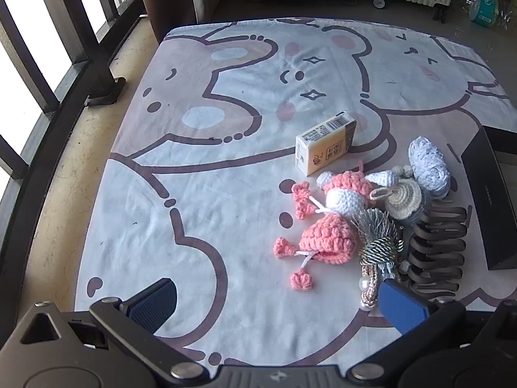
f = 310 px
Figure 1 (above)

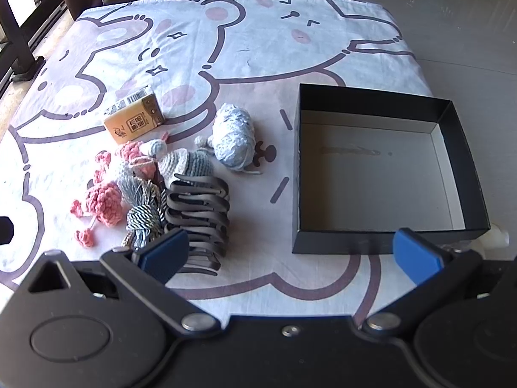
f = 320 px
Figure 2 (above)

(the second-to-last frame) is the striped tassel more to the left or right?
right
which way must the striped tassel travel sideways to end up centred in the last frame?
right
